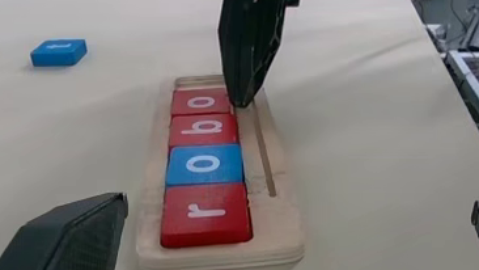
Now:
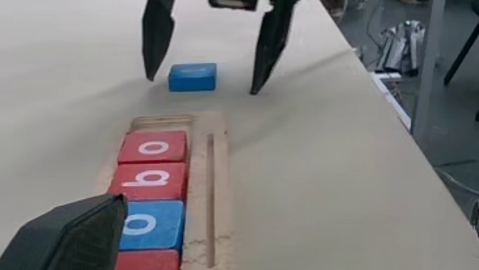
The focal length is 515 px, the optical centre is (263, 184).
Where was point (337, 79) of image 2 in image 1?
[411, 54]
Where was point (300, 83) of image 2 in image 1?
[373, 57]
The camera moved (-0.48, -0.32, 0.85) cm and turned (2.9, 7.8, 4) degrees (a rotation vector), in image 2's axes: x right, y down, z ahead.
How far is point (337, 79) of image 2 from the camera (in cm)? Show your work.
Match in image 1: (411, 54)
Lens distortion: small
With the camera's turn undone = (411, 54) rotated by (-2.9, -7.8, -4) degrees = (328, 77)
Parallax in x = 328 − 337 = -9 px, too small to triangulate
Depth by eye ≈ 40.5 cm
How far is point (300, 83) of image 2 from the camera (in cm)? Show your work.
Match in image 1: (373, 57)
Lens distortion: small
With the camera's turn undone = (373, 57) rotated by (-2.9, -7.8, -4) degrees = (293, 82)
Parallax in x = 293 − 300 = -7 px, too small to triangulate
Depth by eye ≈ 39.7 cm
